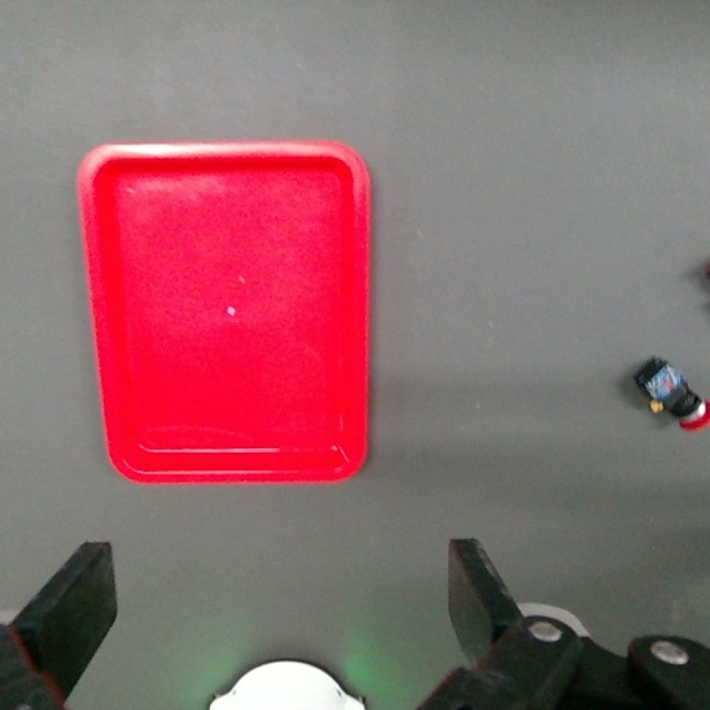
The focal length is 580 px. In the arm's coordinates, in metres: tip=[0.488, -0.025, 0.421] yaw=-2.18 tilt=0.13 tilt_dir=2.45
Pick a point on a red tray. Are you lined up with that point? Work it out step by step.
Red tray: pixel (228, 247)
Where the gripper would land: (314, 329)
Error right in the picture ≈ -0.083 m
Error up in the picture ≈ 0.084 m
Picture right, in the arm's axes = (cos(yaw), sin(yaw)) = (cos(-2.18), sin(-2.18)) = (-0.572, -0.820)
Picture up, in the arm's axes = (-sin(yaw), cos(yaw)) = (0.820, -0.572)
Move = error right · picture right + error up · picture up = -0.083 · (-0.572, -0.820) + 0.084 · (0.820, -0.572) = (0.116, 0.020) m
New position = tip + move = (0.488, -0.025) + (0.116, 0.020) = (0.604, -0.005) m
Distance to move = √(0.116² + 0.020²) = 0.118 m
Lined up (within 0.02 m)? 0.118 ≥ 0.02, so no
